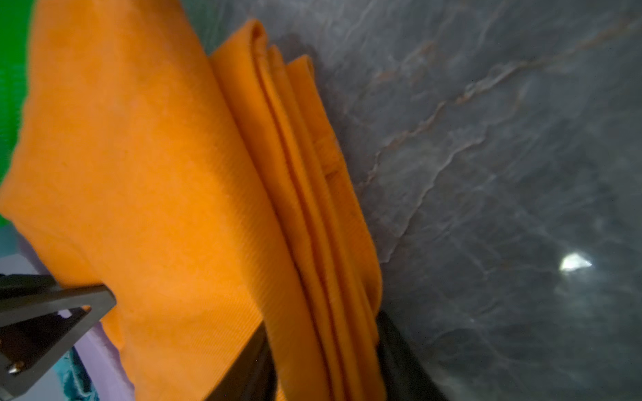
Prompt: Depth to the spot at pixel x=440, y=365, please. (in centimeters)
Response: It's roughly 9 centimeters from the lens.

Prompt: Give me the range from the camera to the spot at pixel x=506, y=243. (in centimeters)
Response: About 7 centimeters from the camera.

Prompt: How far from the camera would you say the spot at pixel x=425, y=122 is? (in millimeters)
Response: The camera is 70 millimeters from the spot at pixel x=425, y=122.

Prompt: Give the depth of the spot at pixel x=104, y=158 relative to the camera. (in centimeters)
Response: Its depth is about 10 centimeters.

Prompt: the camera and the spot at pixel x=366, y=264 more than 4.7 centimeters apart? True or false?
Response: true

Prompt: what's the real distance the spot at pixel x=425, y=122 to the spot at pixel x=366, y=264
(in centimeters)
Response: Close to 5 centimeters.

